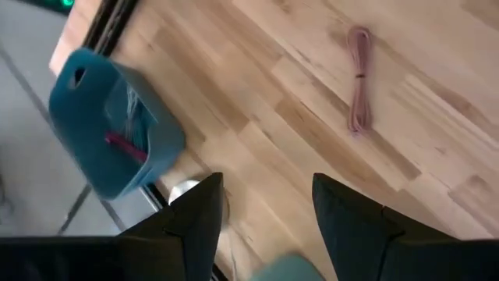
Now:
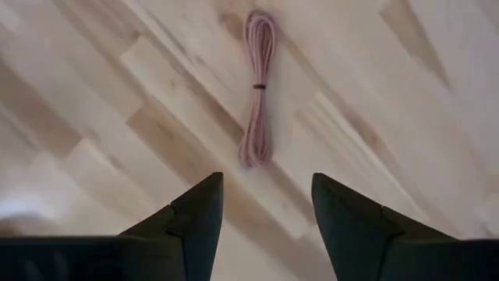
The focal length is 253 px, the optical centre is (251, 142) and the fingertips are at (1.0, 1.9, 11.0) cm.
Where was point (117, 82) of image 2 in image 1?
[269, 85]
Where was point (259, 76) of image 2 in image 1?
[358, 69]
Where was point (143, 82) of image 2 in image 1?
[284, 84]
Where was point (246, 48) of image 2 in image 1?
[349, 52]
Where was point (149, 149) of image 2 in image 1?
[287, 125]
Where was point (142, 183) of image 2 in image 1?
[283, 147]
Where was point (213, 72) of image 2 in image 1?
[328, 71]
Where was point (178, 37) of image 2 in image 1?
[304, 53]
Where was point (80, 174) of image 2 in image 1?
[248, 143]
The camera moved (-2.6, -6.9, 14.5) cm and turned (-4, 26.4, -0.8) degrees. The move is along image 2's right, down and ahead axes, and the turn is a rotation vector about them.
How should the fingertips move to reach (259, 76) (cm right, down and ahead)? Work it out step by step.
Match in image 1: (358, 69)
Lens distortion: small, but the shift is too small to rely on once the turn is undone
Depth ≈ 25.9 cm
Right of the camera = (x − centre x) × depth / focal length = (259 − 251) × 25.9 / 253 = 0.8 cm
Down from the camera = (y − centre y) × depth / focal length = (76 − 142) × 25.9 / 253 = -6.8 cm
Offset = (right, down, depth) − fingertips = (0.8, -6.8, 25.9) − (1.0, 1.9, 11.0) = (-0.2, -8.7, 14.9) cm
Is that point where the fingertips would close? no
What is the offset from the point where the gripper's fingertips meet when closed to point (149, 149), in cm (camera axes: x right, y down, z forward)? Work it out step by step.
Match in image 1: (287, 125)
Lens distortion: small
Without the rotation = (287, 125) rotated by (4, -26.4, 0.8) degrees = (167, 105)
Disparity in y = 105 − 149 = -44 px
Pixels from centre = 105 − 142 = -37 px
Depth = (focal length × move down − pixels from centre × move ahead) / disparity = (253 × (-6.9) − (-37) × 14.5) / (-44) = (-1745.7 − (-536.5)) / (-44) = -1209.2 / (-44) = 27.5 cm
Right of the camera = (x − centre x) × depth / focal length = (149 − 251) × 27.5 / 253 = -11.1 cm
Down from the camera = (y − centre y) × depth / focal length = (149 − 142) × 27.5 / 253 = 0.8 cm
Offset = (right, down, depth) − fingertips = (-11.1, 0.8, 27.5) − (1.0, 1.9, 11.0) = (-12.1, -1.1, 16.5) cm
Is that point where the fingertips would close? no
